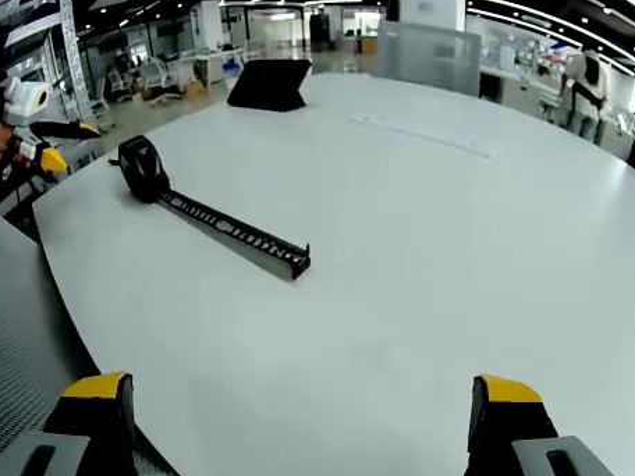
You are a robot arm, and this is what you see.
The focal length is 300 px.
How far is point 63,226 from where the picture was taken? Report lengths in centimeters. approximately 34.4 cm
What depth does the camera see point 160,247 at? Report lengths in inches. approximately 11.5 in
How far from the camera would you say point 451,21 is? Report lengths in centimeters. approximately 368.4 cm
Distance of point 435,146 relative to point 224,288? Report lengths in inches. approximately 15.6 in
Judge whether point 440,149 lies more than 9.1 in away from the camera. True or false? true
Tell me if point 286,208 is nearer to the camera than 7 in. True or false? false
